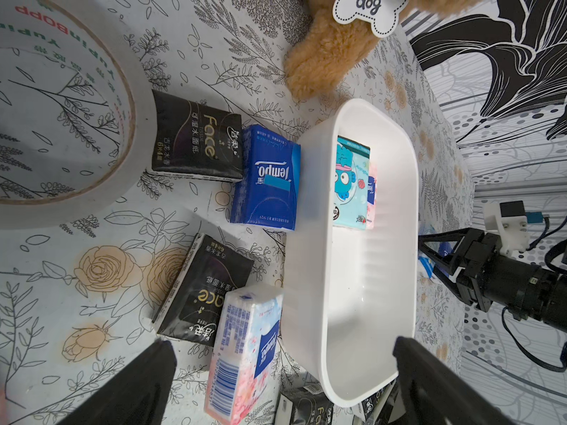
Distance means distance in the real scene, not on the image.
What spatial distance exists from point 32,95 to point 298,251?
192 millimetres

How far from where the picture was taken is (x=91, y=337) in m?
0.14

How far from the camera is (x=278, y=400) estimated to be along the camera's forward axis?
230 millimetres

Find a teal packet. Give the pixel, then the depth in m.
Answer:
[351, 184], 0.208 m

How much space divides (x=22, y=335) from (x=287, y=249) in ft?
0.58

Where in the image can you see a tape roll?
(34,110)

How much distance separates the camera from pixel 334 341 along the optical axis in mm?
280

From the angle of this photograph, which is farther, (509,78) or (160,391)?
(509,78)

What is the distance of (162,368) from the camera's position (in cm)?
9.1

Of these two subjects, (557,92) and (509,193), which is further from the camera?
(509,193)

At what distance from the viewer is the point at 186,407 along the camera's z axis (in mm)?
173

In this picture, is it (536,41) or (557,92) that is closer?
(536,41)

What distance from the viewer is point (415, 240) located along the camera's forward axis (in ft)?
0.93

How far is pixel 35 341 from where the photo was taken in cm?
12.4

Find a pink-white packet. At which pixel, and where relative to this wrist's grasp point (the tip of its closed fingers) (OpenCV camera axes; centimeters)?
(248, 349), offset (-2.1, 3.1, 5.8)

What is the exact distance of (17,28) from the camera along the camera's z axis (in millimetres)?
110

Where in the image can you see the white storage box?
[307,258]

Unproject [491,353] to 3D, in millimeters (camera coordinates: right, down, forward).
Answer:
(547, 348, 637)

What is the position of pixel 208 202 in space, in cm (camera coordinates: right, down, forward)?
(-5.9, -0.7, 18.8)

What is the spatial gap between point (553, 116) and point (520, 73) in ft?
0.49

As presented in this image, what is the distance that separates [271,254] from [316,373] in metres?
0.10
